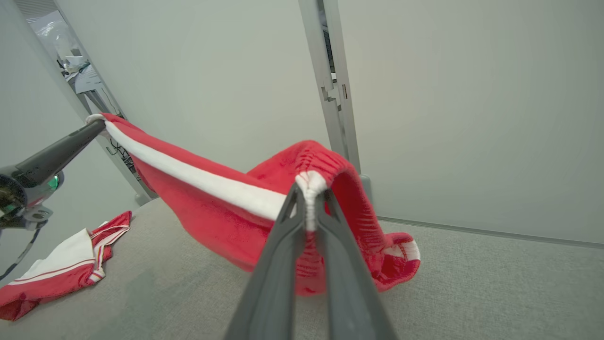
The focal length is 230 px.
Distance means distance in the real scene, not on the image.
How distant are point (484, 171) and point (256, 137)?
1.970 feet

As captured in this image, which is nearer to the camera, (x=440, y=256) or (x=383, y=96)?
(x=440, y=256)

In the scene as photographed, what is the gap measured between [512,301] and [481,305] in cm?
3.2

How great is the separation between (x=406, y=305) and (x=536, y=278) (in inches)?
5.62

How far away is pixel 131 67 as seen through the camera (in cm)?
77.9

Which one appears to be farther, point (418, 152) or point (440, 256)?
point (418, 152)

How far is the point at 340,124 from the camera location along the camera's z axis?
1.959 ft

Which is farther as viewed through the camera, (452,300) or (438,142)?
(438,142)

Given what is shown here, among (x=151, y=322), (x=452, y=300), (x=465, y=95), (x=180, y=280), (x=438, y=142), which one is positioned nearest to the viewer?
(x=452, y=300)

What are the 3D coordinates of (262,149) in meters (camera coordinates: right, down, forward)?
(-0.127, -0.064, 0.747)

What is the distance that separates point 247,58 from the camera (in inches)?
23.65

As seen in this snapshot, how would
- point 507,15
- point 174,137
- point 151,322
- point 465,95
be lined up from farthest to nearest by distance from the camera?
point 174,137 > point 465,95 > point 507,15 > point 151,322

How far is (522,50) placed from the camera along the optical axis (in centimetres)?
38.3

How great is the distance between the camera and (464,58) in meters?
0.42

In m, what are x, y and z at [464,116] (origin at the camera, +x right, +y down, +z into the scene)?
(0.333, -0.109, 0.475)

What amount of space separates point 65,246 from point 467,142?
85.6 centimetres

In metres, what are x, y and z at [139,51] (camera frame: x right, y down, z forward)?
(-0.519, -0.378, 0.727)

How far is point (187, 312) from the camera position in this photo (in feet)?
0.94

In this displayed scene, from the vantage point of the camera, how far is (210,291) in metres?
0.31

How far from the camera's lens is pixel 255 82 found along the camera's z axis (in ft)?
2.06

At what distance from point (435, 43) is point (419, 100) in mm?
111

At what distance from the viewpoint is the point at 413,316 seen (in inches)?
9.20

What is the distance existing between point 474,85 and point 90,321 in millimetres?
736
